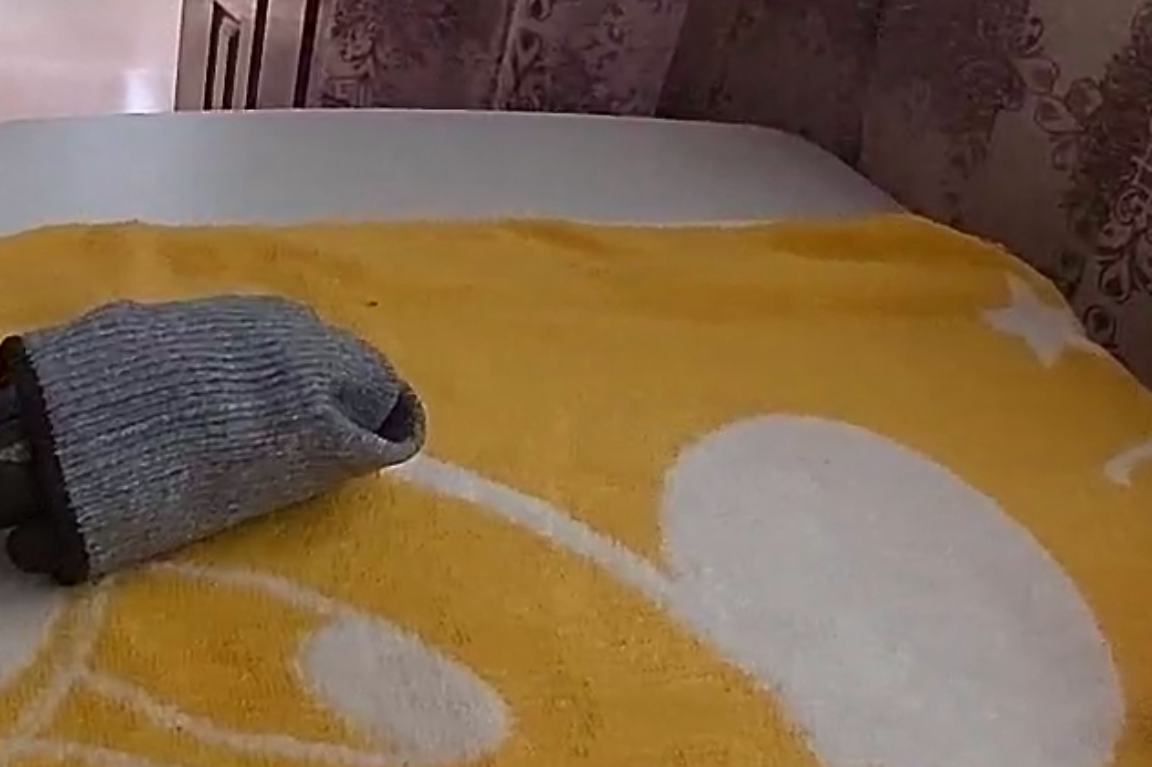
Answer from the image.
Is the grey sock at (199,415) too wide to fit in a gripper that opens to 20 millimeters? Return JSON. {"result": true}
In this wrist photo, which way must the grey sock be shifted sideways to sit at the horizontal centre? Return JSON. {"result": "right"}
